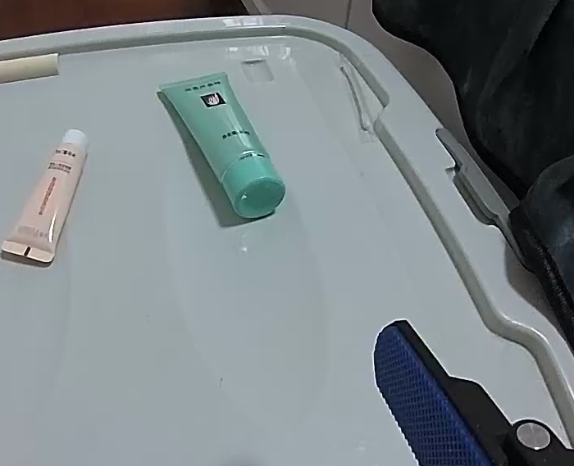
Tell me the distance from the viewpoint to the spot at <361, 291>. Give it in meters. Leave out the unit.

0.238

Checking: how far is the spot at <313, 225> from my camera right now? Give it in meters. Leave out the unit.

0.262

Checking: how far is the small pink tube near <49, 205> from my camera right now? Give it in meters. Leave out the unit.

0.235

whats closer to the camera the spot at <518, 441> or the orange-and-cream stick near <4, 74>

spot at <518, 441>

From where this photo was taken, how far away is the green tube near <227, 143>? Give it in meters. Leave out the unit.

0.262

